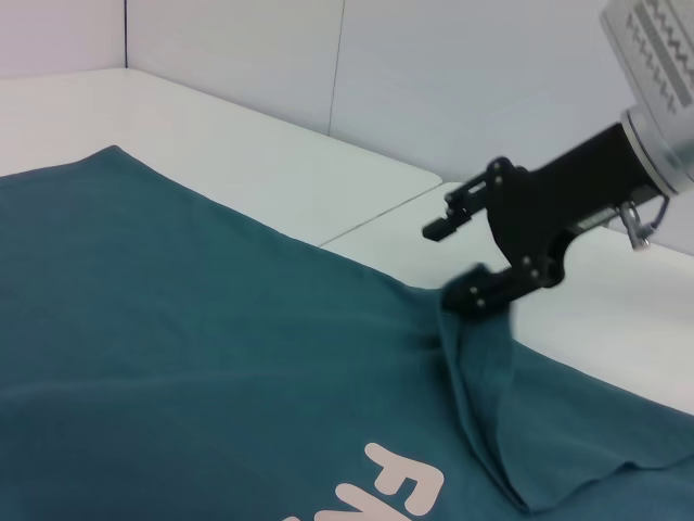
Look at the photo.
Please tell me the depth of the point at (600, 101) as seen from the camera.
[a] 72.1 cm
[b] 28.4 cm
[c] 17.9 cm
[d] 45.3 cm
[a] 72.1 cm

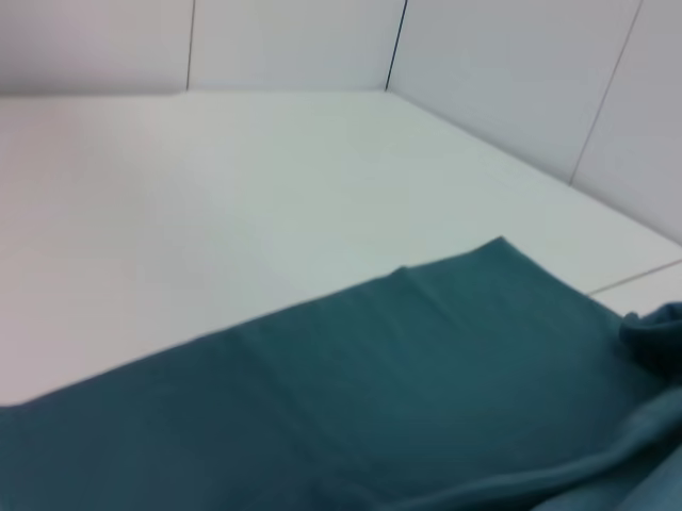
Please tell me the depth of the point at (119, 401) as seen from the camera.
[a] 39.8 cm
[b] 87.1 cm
[a] 39.8 cm

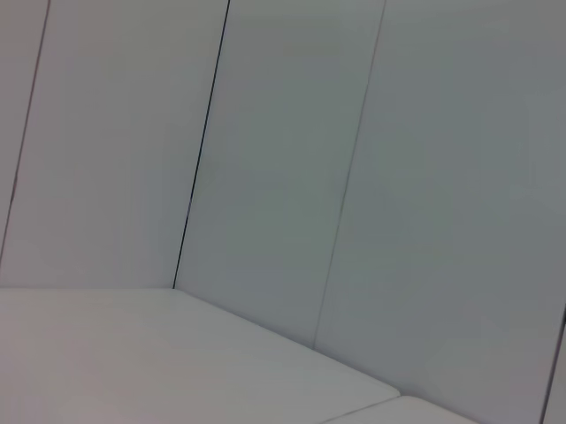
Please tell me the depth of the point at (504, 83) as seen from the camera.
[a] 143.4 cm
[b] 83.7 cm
[b] 83.7 cm

